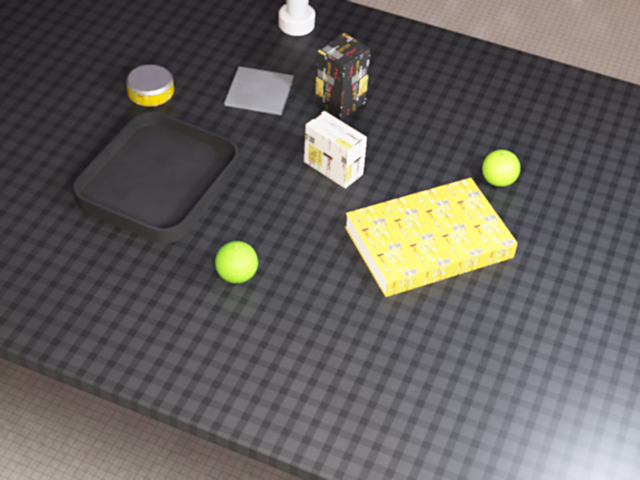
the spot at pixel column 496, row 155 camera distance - 1.9 m
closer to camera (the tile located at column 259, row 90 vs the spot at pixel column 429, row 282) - the spot at pixel column 429, row 282
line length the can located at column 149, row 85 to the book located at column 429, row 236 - 0.6 m
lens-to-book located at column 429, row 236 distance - 1.8 m
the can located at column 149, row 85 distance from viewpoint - 2.0 m
